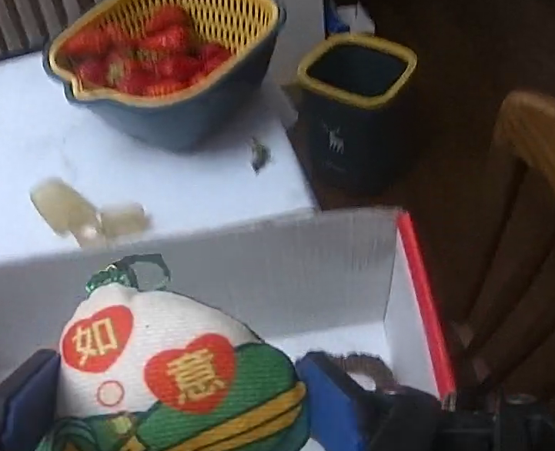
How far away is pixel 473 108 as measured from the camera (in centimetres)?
158.3

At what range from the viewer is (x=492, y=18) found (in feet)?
6.129

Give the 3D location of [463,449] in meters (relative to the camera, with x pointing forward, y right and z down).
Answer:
(0.091, 0.033, 0.038)

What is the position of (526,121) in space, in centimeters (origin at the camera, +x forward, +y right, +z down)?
(46.6, 22.1, -8.9)

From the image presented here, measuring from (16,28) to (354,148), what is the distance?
82.7 centimetres

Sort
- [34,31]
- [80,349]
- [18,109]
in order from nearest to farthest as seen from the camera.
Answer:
[80,349] → [18,109] → [34,31]

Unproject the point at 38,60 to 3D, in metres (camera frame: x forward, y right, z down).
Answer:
(0.579, -0.260, -0.186)

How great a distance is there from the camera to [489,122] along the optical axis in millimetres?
1544

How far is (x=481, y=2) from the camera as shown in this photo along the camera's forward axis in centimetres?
193.7

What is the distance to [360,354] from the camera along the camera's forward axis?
333mm

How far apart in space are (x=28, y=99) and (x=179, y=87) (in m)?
0.214

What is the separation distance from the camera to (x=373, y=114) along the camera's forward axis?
1219 millimetres

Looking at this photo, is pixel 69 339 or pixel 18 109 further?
pixel 18 109

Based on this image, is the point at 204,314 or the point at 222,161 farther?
the point at 222,161

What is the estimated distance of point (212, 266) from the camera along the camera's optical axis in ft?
0.968

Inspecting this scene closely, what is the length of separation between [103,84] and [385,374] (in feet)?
1.017

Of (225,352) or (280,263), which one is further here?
(280,263)

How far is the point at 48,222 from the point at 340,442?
0.375m

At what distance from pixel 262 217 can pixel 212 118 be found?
89 millimetres

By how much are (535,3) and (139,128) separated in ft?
6.612

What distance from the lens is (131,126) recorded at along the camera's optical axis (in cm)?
43.9

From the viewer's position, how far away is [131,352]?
0.416ft

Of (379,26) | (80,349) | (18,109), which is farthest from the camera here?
(379,26)
